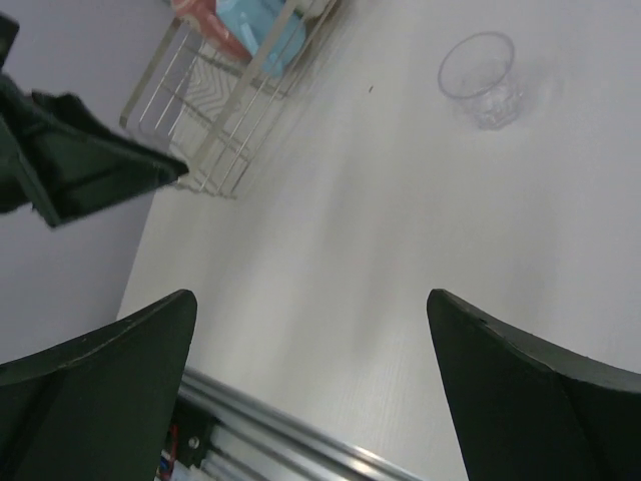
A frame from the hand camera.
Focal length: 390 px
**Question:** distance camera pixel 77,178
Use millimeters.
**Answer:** About 259 millimeters.

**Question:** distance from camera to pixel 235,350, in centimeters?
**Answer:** About 51.3 centimeters.

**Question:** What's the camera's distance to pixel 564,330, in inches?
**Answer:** About 11.7 inches.

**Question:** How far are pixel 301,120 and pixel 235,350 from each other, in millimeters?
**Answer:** About 329 millimeters.

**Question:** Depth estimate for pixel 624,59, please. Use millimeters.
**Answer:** About 325 millimeters.

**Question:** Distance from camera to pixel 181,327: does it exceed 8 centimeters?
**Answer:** Yes.

